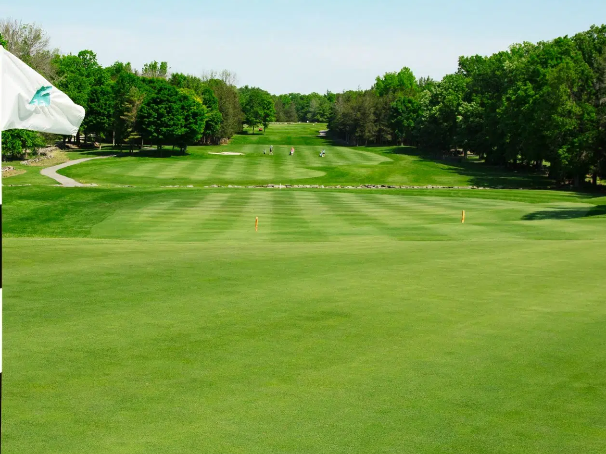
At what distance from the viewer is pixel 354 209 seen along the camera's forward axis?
54.3m

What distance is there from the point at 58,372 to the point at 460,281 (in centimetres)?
1202

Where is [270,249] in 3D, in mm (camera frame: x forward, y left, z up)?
(27404, 1167, -777)

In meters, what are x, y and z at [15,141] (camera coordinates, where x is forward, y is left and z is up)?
(64.32, 23.84, 7.09)

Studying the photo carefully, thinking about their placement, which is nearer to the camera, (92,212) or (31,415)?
(31,415)

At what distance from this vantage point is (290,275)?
69.5 feet

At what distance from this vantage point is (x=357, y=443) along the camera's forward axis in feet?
32.4

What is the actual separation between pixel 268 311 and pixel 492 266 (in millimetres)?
9642

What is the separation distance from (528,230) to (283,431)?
98.3 ft

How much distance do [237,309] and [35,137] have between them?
220ft

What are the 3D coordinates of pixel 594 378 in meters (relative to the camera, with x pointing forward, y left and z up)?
(13.04, -4.73, -2.48)

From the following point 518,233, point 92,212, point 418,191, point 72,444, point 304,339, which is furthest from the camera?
point 418,191

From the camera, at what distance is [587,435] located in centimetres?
1051

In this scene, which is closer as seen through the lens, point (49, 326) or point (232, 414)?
point (232, 414)

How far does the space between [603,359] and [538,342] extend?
1.25 meters

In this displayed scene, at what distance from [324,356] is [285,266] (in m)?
9.28

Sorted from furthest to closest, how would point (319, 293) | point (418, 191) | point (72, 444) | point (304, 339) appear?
point (418, 191)
point (319, 293)
point (304, 339)
point (72, 444)

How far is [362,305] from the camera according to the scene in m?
17.6

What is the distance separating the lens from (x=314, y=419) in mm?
10670

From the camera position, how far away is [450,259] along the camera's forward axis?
2536 centimetres

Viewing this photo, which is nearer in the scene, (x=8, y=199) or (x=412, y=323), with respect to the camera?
(x=412, y=323)

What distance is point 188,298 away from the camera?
17622 mm

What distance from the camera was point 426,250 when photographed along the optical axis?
27879 millimetres
